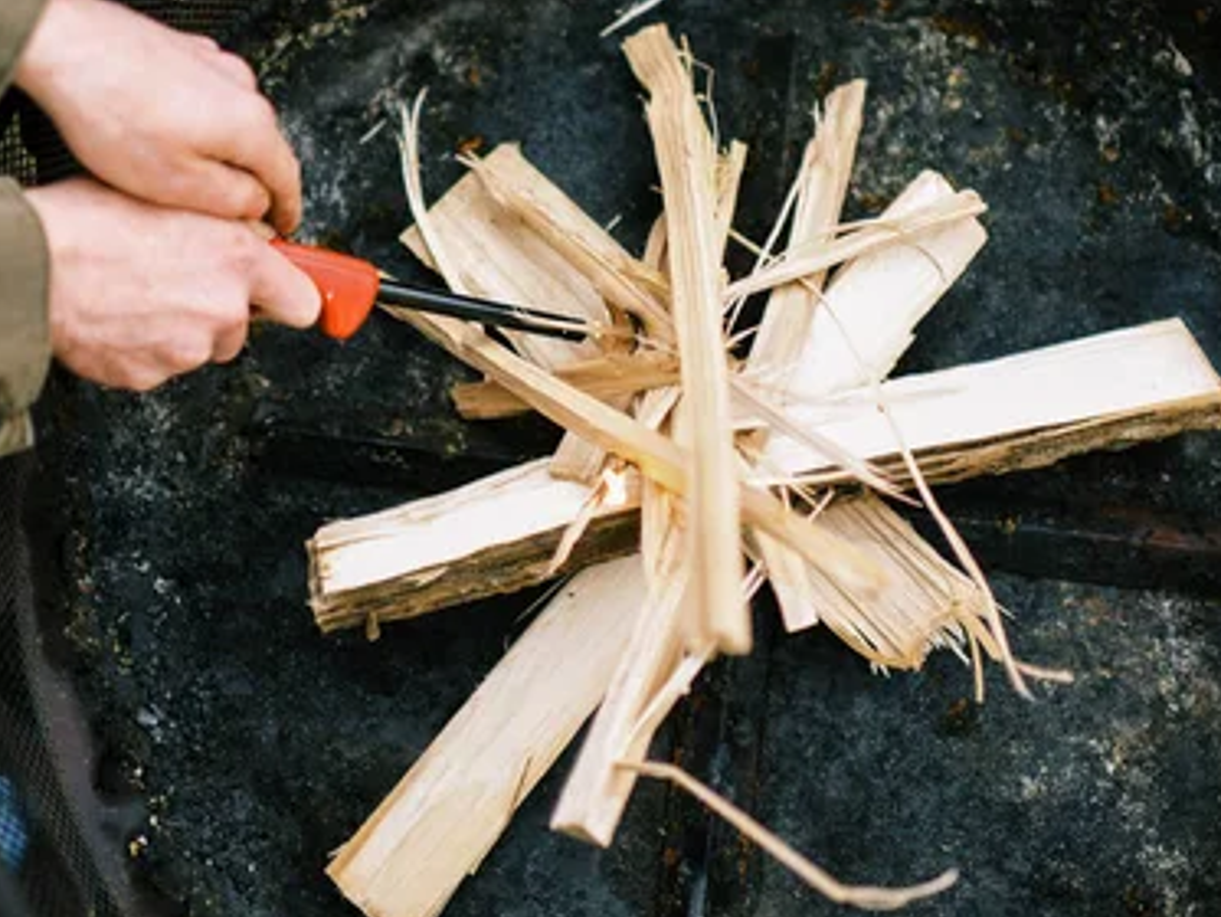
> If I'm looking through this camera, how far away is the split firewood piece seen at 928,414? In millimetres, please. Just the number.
1016
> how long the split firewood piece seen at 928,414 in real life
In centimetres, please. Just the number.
40.4
